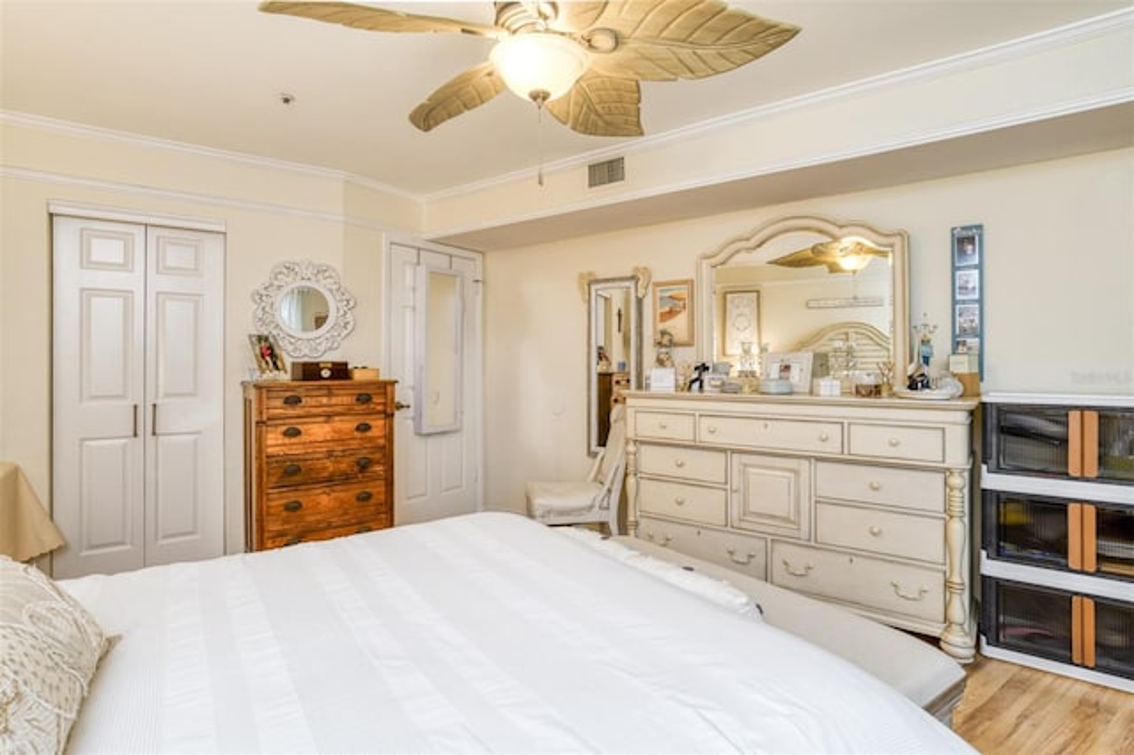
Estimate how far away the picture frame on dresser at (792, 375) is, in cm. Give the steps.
Endpoints: (763, 372), (813, 372)
Physical size ≈ 27.4 cm
Size in pixels = 813 - 763 = 50 px
Focal length ≈ 600 px
Distance = focal length * physical size / size in pixels = 600 * 27.4 / 50 = 328.8 cm
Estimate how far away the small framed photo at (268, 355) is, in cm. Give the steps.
Endpoints: (264, 334), (274, 376)
Physical size ≈ 27.4 cm
Size in pixels = sqrt((274 - 264)^2 + (376 - 334)^2) = 43 px
Distance = focal length * physical size / size in pixels = 600 * 27.4 / 43 = 382.3 cm
